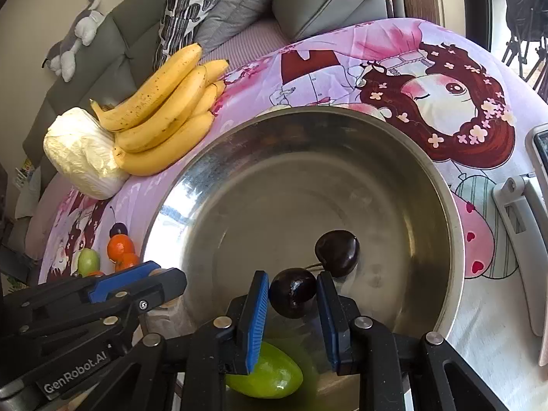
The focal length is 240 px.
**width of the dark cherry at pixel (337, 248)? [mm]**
about 25 mm

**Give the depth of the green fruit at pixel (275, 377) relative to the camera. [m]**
about 0.105 m

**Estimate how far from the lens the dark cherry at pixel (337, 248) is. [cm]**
about 13.2 cm

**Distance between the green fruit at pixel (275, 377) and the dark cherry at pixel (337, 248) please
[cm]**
about 8.0 cm

